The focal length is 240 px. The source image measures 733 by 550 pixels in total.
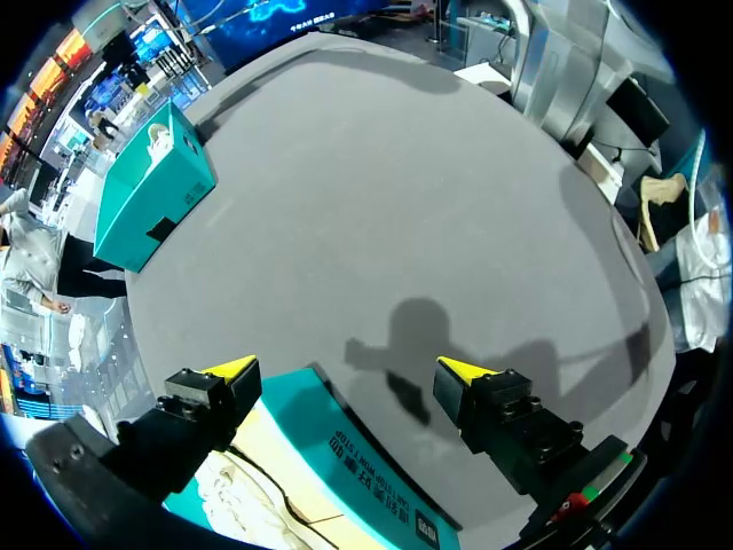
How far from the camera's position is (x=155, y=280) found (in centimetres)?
38.1

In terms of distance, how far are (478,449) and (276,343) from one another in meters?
0.29

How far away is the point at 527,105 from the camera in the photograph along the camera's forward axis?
488 millimetres

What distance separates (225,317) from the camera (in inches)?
13.01

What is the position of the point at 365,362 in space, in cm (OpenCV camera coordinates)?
(0.8, 10.8, 28.5)

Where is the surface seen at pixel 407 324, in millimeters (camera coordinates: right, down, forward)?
(59, 62, 289)

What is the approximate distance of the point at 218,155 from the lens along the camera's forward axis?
0.44 meters

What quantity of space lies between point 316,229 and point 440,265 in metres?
0.18

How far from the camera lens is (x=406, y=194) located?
0.34 meters

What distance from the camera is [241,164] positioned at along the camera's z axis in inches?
16.28

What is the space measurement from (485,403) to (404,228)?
0.28 meters

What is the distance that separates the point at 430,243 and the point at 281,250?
211 mm

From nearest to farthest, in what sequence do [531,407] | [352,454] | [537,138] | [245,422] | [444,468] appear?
[531,407], [352,454], [444,468], [245,422], [537,138]

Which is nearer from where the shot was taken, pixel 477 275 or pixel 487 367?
pixel 487 367

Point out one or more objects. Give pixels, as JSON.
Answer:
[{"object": "pale shoe", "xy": [230, 509]}]

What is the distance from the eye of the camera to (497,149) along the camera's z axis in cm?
33.4

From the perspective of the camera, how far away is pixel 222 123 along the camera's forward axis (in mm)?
484

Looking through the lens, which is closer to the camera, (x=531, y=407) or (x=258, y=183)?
(x=531, y=407)
